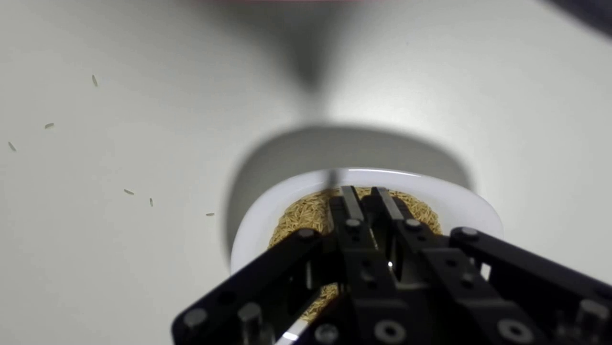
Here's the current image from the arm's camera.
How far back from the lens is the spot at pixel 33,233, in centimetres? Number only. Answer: 29.7
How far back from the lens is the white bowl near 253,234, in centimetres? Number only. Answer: 25.8
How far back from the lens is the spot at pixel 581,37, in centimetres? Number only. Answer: 20.8
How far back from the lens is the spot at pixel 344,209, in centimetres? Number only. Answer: 14.3
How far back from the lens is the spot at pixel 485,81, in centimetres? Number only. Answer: 22.3
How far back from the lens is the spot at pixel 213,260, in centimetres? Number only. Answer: 31.3
